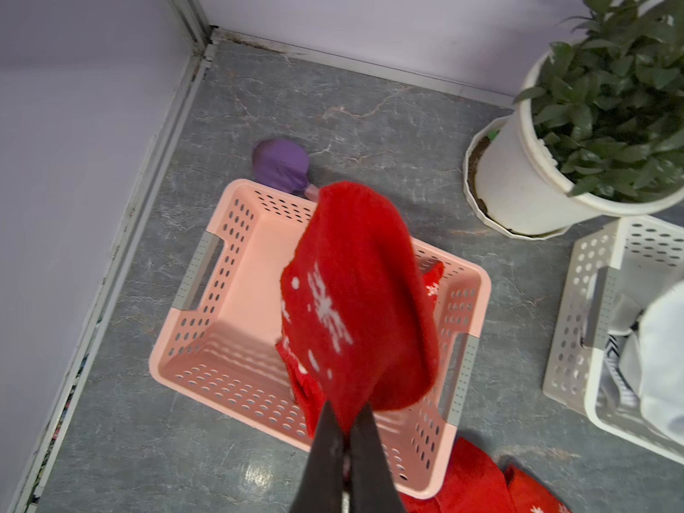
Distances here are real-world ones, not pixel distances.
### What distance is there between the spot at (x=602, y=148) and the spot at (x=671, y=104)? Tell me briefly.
Roughly 55 mm in a straight line.

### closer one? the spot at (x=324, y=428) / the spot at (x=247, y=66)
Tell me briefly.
It's the spot at (x=324, y=428).

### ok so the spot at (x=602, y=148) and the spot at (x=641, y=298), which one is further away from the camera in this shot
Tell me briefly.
The spot at (x=641, y=298), I'd say.

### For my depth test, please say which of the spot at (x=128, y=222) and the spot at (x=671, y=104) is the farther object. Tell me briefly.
Probably the spot at (x=128, y=222).

